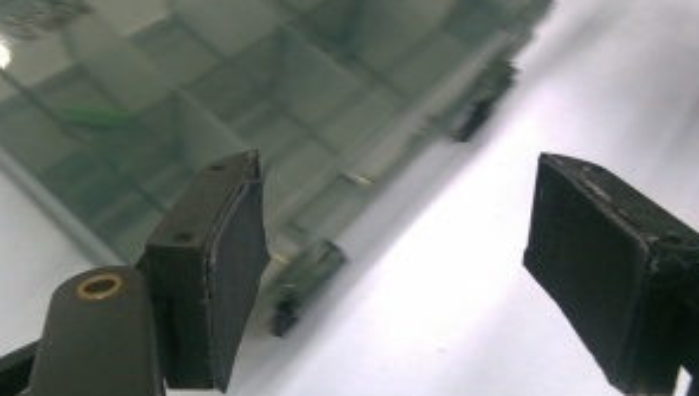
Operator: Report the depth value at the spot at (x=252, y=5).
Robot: About 7.3 in from the camera.
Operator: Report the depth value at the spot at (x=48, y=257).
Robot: About 6.5 in from the camera.
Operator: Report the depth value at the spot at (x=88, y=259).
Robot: About 6.6 in from the camera.
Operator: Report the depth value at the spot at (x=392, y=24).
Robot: About 8.5 in from the camera.
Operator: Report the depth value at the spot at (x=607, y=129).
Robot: About 10.1 in from the camera.
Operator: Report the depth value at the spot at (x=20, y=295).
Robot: About 6.2 in from the camera.
